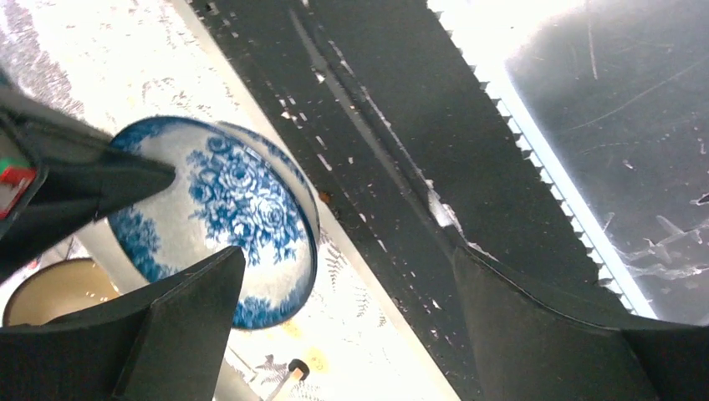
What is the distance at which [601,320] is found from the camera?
0.070m

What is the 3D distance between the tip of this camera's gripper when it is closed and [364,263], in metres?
0.137

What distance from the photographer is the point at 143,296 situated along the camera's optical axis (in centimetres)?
8.9

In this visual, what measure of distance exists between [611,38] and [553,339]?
150 millimetres

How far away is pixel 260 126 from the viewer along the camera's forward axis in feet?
0.901

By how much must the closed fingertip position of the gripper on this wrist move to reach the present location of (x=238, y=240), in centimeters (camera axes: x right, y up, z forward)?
(-6.9, -0.3, 6.9)

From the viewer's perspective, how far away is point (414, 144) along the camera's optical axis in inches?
8.61

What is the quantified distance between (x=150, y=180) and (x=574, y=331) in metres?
0.191

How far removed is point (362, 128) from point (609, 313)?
7.07 inches

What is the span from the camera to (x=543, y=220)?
7.94 inches

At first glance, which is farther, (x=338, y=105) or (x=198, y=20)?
(x=198, y=20)

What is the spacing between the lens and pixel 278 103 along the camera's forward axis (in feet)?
0.844

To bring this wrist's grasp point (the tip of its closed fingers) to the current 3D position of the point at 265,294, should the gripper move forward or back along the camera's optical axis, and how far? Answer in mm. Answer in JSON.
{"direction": "forward", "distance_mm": 52}

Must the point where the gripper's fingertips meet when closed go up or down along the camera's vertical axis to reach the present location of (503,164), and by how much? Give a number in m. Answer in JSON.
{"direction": "up", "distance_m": 0.041}

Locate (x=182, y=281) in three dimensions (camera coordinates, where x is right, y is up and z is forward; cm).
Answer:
(-4.8, -2.1, 10.0)

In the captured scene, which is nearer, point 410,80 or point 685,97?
point 685,97

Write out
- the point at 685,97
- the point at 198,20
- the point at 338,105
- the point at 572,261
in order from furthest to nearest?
the point at 198,20 > the point at 338,105 > the point at 572,261 > the point at 685,97

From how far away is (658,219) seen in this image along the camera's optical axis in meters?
0.178

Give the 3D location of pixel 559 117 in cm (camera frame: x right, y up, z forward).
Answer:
(10.2, 4.4, 18.0)

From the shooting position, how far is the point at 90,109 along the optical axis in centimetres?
36.6

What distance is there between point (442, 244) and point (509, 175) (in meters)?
0.065

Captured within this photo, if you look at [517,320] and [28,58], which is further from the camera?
[28,58]

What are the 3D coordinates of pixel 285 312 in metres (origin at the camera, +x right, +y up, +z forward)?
(-0.037, -0.056, 0.186)

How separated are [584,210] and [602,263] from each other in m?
0.033

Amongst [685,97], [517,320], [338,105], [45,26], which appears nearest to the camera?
[517,320]

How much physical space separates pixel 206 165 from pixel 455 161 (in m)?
0.142

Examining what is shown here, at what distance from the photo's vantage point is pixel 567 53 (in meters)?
0.168
